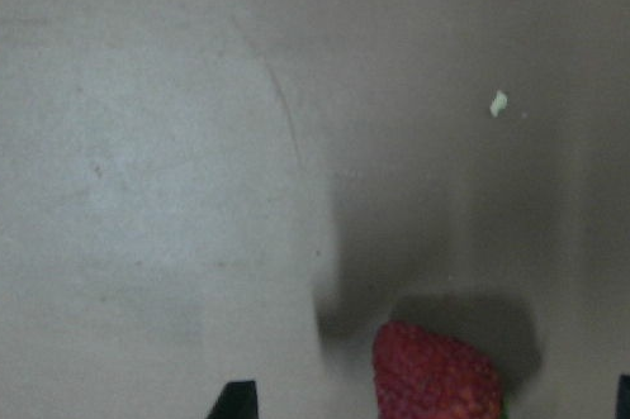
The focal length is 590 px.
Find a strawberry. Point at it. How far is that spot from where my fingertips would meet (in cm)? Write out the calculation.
Where the fingertips would meet: at (434, 393), depth ≈ 16.0 cm
Strawberry: at (440, 401), depth ≈ 13.7 cm
Ahead = object depth − fingertip depth = 13.7 − 16.0 = -2.3 cm
Right of the fingertips ≈ 0.0 cm
Down from the fingertips ≈ -0.6 cm
Straight-line distance = √(ahead² + right² + down²) = √((-2.3)² + 0.0² + (-0.6)²) = 2.4 cm
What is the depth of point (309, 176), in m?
0.148
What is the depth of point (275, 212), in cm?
15.2
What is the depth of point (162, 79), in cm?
14.2
